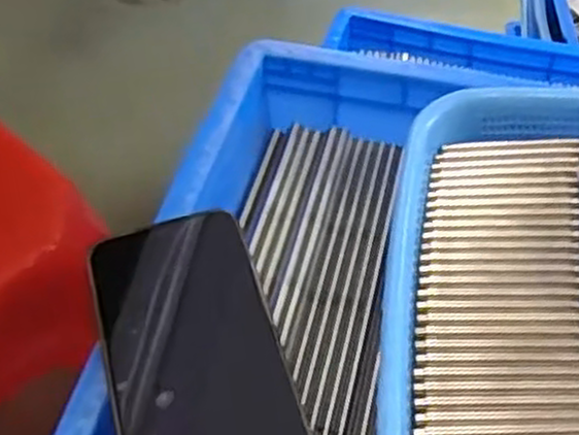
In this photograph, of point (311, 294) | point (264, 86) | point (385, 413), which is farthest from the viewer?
point (264, 86)

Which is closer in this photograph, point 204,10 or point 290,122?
point 290,122

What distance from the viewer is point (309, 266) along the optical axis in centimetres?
49.4

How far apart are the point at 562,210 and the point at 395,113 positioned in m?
0.138

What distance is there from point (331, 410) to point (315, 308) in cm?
6.4

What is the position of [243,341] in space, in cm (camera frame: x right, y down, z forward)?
(-2.0, 5.8, 38.4)

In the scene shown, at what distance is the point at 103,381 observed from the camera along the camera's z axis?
38.4cm

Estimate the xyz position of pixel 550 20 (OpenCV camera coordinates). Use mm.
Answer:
(328, -249, 936)

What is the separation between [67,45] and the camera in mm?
1348

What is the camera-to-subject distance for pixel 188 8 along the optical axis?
4.668 ft

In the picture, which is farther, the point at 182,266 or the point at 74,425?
the point at 182,266

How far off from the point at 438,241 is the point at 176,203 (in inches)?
5.84

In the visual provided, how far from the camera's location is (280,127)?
57.1 cm

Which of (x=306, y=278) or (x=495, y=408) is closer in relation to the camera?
(x=495, y=408)

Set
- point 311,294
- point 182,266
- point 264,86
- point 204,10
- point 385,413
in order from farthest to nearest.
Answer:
point 204,10, point 264,86, point 311,294, point 182,266, point 385,413

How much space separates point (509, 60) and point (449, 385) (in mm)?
554

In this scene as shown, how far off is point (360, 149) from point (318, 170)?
0.115ft

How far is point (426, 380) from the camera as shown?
390 millimetres

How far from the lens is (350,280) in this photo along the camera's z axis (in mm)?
492

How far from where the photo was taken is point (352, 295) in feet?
1.596

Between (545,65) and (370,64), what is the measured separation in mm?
400

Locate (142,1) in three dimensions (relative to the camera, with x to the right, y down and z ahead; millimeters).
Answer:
(-254, -380, 1409)

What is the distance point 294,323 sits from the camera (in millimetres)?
470
